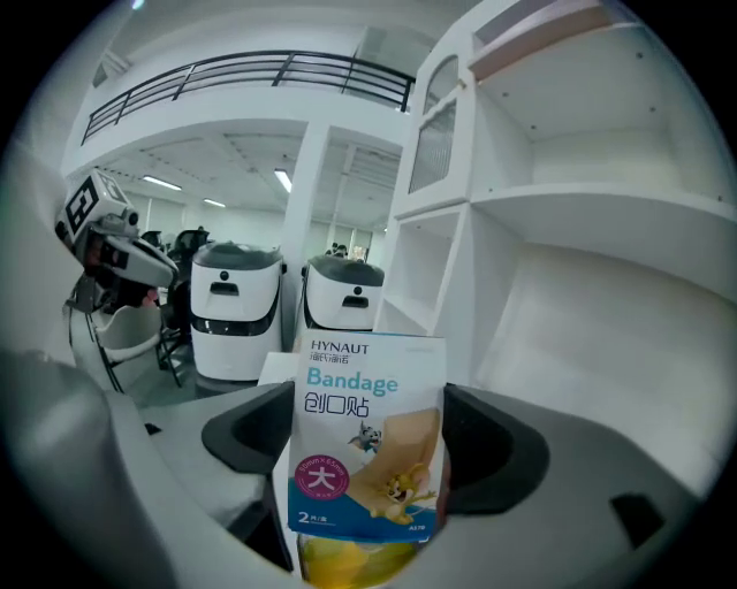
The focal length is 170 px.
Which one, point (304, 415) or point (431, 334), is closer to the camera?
point (304, 415)

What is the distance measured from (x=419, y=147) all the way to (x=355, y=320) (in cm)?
93.6

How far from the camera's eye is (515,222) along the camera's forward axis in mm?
276

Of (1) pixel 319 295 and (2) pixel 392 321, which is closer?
(2) pixel 392 321

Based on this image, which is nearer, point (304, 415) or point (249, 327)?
point (304, 415)

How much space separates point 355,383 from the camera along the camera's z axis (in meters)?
0.080

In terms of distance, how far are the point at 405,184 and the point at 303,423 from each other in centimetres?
60.3

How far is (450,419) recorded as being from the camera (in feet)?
0.232

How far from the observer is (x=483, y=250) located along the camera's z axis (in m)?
0.311

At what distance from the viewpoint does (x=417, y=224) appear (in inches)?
19.01

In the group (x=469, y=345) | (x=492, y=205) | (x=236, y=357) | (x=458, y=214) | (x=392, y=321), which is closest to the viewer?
(x=492, y=205)

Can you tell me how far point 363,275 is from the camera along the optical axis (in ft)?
3.457

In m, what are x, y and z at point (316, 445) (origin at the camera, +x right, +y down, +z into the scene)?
(-0.028, 0.078, 0.071)

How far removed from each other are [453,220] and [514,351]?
15.21 inches

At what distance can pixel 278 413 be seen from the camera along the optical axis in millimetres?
64

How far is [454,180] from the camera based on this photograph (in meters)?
0.286

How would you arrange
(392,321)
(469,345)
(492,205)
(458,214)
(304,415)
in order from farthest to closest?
1. (392,321)
2. (469,345)
3. (458,214)
4. (492,205)
5. (304,415)

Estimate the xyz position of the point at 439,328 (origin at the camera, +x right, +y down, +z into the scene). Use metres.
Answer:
(0.139, 0.065, 0.328)

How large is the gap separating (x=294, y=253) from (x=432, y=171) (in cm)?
145.0

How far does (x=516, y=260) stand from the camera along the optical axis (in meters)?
0.356

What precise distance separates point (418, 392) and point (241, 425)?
7.8 cm

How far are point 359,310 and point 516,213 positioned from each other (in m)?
0.940

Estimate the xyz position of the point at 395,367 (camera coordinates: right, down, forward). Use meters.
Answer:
(0.013, 0.037, 0.084)
